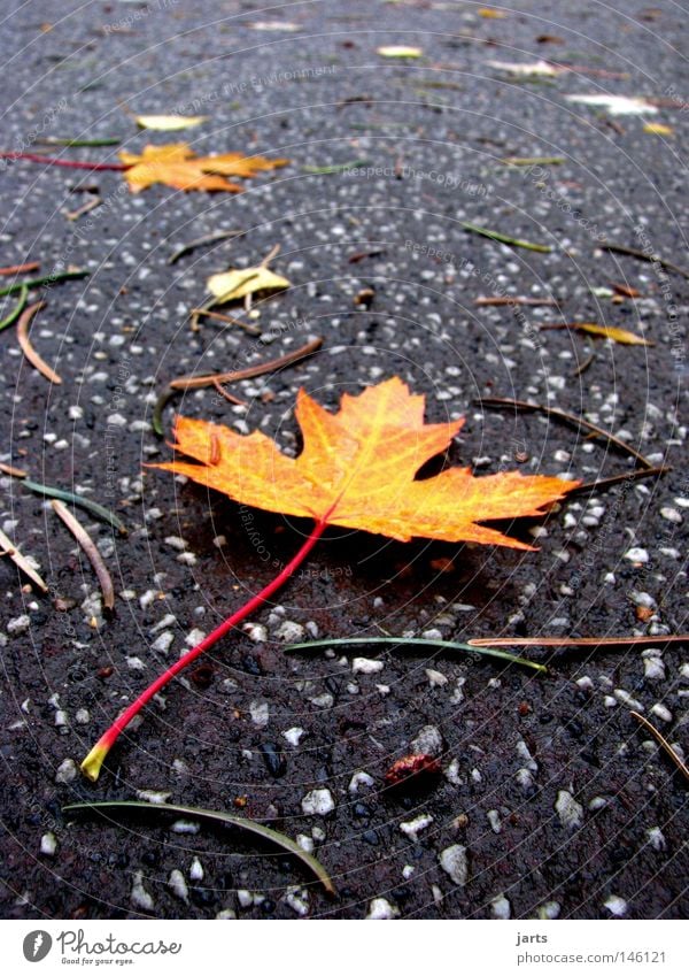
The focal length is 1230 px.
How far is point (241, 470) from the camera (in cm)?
19.4
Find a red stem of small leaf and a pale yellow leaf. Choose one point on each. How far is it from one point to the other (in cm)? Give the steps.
Red stem of small leaf: pixel (196, 652), depth ≈ 18.3 cm
Pale yellow leaf: pixel (245, 283), depth ≈ 27.8 cm
Difference in the image plane ≈ 7.0 cm
Depth difference = 27.8 − 18.3 = 9.5 cm
Total distance = √(difference in the image plane² + depth difference²) = √(7.0² + 9.5²) = 11.8 cm
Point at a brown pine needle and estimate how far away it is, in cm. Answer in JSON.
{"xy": [562, 417], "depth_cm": 23.9}
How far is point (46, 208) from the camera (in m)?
0.313
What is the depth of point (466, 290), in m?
0.282
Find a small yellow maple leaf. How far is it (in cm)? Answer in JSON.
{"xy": [365, 473], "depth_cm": 19.9}
